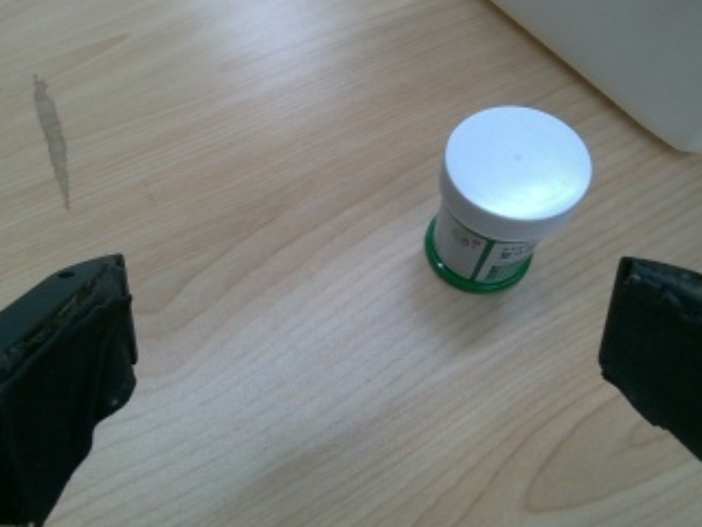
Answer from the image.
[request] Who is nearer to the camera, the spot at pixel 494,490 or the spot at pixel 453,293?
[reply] The spot at pixel 494,490.
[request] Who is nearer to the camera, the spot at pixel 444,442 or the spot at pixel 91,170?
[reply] The spot at pixel 444,442.
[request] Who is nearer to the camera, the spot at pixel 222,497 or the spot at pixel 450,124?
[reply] The spot at pixel 222,497.
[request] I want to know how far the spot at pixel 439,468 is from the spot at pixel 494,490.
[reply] Approx. 17 mm.
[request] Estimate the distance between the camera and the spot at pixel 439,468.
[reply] Approx. 150 mm.
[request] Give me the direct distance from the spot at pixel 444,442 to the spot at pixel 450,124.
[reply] Approx. 131 mm.
